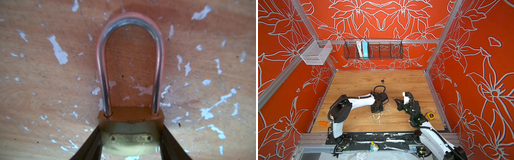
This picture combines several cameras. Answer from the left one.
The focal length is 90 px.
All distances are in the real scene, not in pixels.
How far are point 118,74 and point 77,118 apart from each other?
6.4 cm

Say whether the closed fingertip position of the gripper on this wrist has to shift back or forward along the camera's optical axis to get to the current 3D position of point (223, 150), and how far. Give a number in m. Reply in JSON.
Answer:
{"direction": "forward", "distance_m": 0.018}

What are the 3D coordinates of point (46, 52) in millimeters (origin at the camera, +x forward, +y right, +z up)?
(68, -64, 17)

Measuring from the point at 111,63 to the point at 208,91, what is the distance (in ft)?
0.288

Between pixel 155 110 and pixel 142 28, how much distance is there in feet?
0.198

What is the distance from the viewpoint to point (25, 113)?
0.091m

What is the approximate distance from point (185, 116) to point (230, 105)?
42 millimetres

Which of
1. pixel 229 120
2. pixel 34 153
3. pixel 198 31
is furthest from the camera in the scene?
pixel 34 153

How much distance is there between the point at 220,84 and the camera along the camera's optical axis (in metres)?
0.077

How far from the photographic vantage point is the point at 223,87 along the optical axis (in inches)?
3.09

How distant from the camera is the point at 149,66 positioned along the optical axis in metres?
0.071

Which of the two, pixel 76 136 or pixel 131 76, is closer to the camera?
pixel 131 76

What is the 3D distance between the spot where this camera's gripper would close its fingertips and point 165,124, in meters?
0.039

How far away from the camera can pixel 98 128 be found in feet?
0.264

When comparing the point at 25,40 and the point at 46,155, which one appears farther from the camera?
the point at 46,155

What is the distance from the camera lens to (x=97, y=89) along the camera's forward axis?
80 mm

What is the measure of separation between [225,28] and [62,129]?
0.553 feet

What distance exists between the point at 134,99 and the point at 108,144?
4.5cm

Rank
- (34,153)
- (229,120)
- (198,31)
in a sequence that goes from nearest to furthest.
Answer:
(198,31) → (229,120) → (34,153)

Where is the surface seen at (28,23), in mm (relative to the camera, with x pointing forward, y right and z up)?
(60, -69, 34)

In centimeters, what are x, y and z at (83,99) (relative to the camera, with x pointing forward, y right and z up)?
(8.4, -4.4, -1.9)

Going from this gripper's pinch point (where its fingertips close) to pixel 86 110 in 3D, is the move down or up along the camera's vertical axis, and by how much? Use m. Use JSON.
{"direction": "up", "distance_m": 0.019}

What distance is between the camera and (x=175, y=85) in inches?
3.07

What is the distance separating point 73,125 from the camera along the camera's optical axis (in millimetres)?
97

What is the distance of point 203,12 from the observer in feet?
0.189

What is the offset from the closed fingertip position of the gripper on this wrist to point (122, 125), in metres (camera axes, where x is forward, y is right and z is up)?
(-0.020, -0.006, 0.013)

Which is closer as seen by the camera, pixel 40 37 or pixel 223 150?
pixel 40 37
